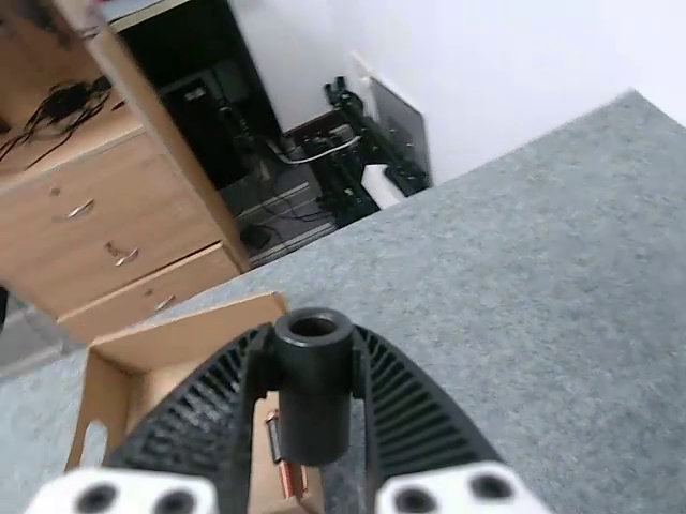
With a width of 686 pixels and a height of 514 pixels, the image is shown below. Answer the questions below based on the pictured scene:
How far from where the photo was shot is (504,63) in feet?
2.20

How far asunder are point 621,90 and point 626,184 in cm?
12.8

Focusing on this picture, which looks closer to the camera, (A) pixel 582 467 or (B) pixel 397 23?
(A) pixel 582 467

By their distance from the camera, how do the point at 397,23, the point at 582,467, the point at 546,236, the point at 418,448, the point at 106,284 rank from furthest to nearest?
the point at 106,284 > the point at 397,23 > the point at 546,236 > the point at 582,467 > the point at 418,448

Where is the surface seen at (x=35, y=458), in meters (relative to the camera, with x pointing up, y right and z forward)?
(-0.197, -0.284, 0.460)

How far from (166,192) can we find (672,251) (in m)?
1.00

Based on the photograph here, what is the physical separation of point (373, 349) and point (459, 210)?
1.311 ft

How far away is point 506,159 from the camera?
0.52 m

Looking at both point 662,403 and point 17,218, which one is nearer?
point 662,403

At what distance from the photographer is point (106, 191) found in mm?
1080

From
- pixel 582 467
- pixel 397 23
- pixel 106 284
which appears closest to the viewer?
pixel 582 467

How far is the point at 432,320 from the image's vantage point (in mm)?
435

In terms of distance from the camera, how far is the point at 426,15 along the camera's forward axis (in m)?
0.81

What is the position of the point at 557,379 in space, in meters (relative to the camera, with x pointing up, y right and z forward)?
(-0.100, 0.171, 0.378)

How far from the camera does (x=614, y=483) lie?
0.33 m

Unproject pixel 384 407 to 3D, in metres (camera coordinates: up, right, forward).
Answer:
(-0.032, 0.010, 0.098)

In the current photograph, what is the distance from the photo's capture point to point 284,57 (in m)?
1.41

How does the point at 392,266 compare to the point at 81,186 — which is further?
the point at 81,186

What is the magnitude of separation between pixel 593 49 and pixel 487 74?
21.0cm

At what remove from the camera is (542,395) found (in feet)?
1.23

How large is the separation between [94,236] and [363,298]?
0.90 m

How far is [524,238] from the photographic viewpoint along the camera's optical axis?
45.9 centimetres
